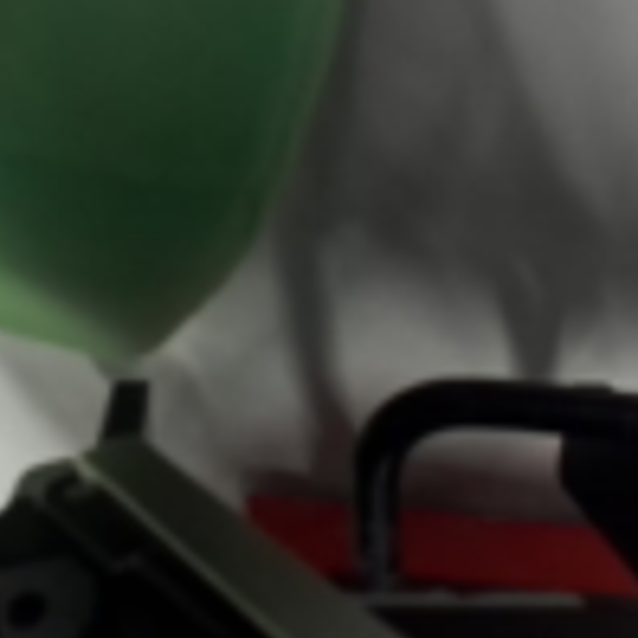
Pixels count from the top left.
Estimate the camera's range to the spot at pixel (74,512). 4.0 in
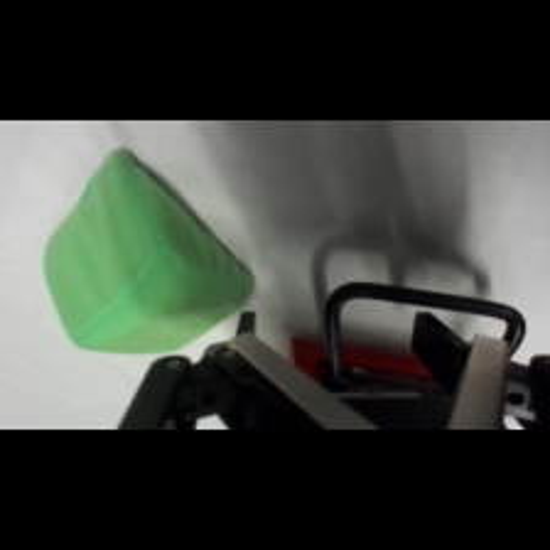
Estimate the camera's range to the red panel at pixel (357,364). 7.0 in
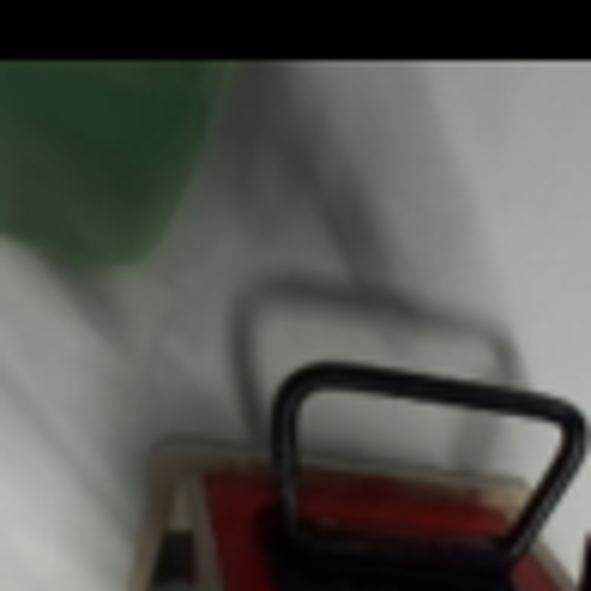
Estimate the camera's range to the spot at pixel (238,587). 7.9 in
